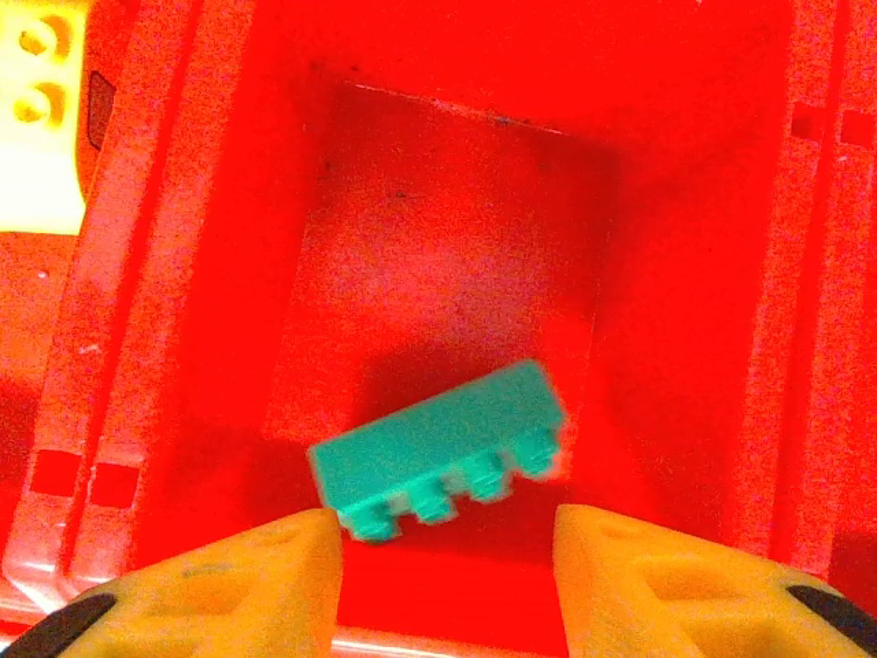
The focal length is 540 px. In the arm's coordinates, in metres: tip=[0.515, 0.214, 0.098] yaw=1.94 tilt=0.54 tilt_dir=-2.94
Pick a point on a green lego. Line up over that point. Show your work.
Green lego: at (439, 459)
Where the gripper would land: (430, 486)
Offset right in the image ≈ 0.003 m
Offset up in the image ≈ 0.007 m
Image right, in the arm's axes = (cos(yaw), sin(yaw)) = (cos(1.94), sin(1.94)) = (-0.361, 0.933)
Image up, in the arm's axes = (-sin(yaw), cos(yaw)) = (-0.933, -0.361)
Move = offset right × image right + offset up × image up = 0.003 × (-0.361, 0.933) + 0.007 × (-0.933, -0.361) = (-0.008, 0.000) m
Target = tip + move = (0.515, 0.214) + (-0.008, 0.000) = (0.507, 0.214) m
Length of the move = √((-0.008)² + 0.000²) = 0.008 m
Lined up to begin with (within 0.02 m)? 0.008 < 0.02, so yes
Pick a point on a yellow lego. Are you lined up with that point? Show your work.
Yellow lego: at (41, 124)
Where the gripper would land: (430, 486)
Offset right in the image ≈ -0.092 m
Offset up in the image ≈ 0.087 m
Image right, in the arm's axes = (cos(yaw), sin(yaw)) = (cos(1.94), sin(1.94)) = (-0.361, 0.933)
Image up, in the arm's axes = (-sin(yaw), cos(yaw)) = (-0.933, -0.361)
Move = offset right × image right + offset up × image up = -0.092 × (-0.361, 0.933) + 0.087 × (-0.933, -0.361) = (-0.048, -0.117) m
Target = tip + move = (0.515, 0.214) + (-0.048, -0.117) = (0.467, 0.097) m
Length of the move = √((-0.048)² + (-0.117)²) = 0.126 m
Lined up (within 0.02 m)? 0.126 ≥ 0.02, so no
